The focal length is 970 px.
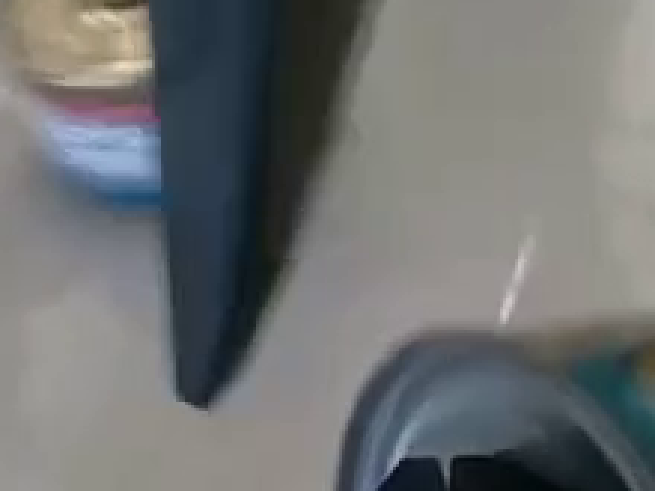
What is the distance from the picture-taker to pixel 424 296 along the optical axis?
215mm

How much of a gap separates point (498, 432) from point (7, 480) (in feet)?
0.424

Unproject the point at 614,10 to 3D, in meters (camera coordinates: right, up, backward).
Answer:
(0.085, 0.069, -0.289)

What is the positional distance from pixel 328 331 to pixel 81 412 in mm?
55

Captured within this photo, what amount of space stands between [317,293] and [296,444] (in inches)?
1.64

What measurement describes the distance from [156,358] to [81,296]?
30 millimetres

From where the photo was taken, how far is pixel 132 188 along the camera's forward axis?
239mm

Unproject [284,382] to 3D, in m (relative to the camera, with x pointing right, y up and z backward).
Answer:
(-0.009, -0.029, -0.202)

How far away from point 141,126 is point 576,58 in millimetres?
125

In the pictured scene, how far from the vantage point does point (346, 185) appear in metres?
0.246

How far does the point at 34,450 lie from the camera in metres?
0.198

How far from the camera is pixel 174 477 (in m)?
0.188

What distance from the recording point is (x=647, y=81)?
0.859 ft

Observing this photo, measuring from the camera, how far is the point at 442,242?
227mm

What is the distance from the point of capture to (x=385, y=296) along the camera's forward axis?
0.217 metres

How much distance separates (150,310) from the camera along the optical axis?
8.79 inches

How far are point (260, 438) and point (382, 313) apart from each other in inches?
1.59

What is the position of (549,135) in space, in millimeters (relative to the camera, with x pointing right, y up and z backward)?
(57, 28, -250)
